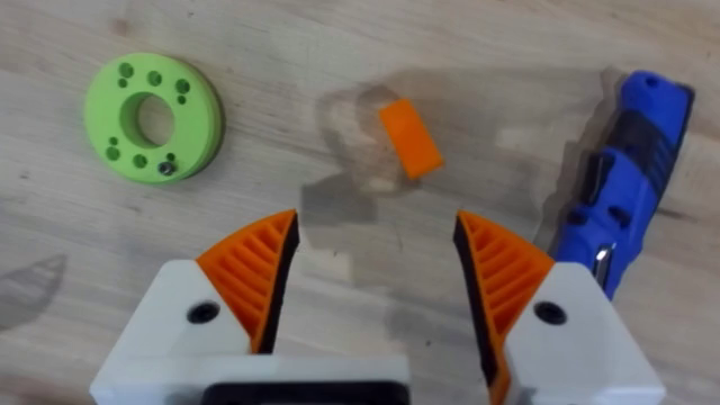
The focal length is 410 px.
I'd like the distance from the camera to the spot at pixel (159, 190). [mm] 308 mm.
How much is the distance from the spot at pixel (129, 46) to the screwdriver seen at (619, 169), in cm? 33.7 cm.
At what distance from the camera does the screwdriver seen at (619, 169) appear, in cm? 26.5 cm.
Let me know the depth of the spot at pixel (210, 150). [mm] 286 mm.
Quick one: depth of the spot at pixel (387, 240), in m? 0.316 m.
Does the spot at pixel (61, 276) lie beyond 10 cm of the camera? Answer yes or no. Yes.
